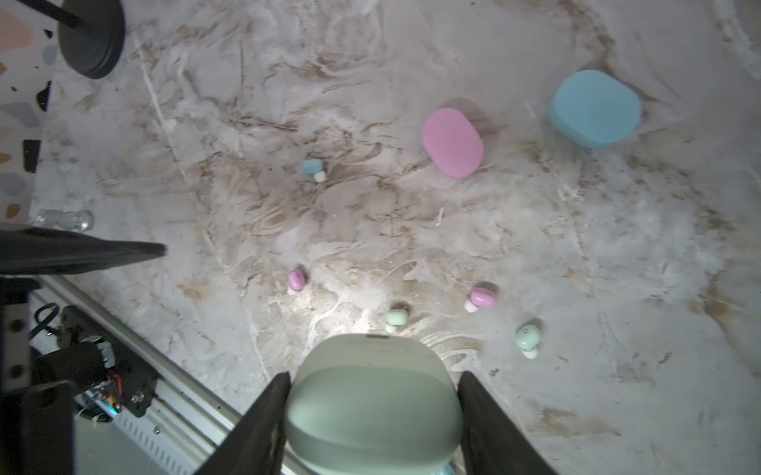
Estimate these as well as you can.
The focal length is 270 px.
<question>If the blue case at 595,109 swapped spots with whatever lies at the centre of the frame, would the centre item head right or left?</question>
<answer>Right</answer>
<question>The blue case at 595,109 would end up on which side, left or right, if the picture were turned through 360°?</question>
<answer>Right</answer>
